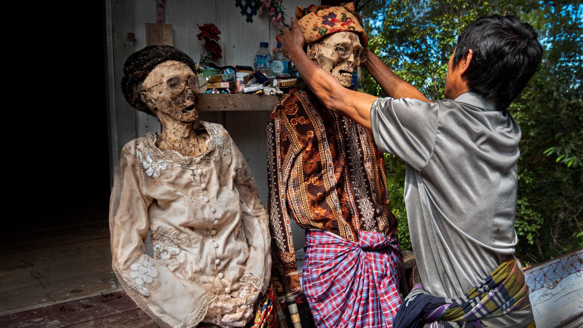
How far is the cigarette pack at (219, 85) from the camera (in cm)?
248.4
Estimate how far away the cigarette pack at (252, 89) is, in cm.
254.5
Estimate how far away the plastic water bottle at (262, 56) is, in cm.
294.7
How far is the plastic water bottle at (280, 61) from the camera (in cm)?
284.2
